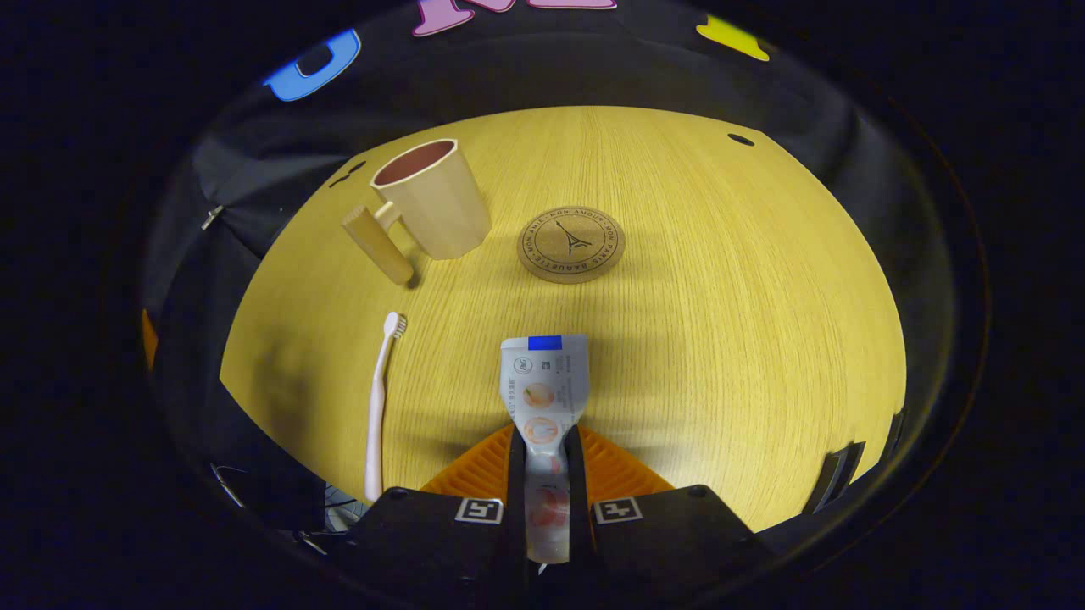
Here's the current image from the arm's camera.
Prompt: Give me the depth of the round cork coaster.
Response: About 22.9 cm.

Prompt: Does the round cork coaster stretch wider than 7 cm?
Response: Yep.

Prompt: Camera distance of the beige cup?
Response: About 17.2 cm.

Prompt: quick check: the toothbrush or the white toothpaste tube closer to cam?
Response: The white toothpaste tube.

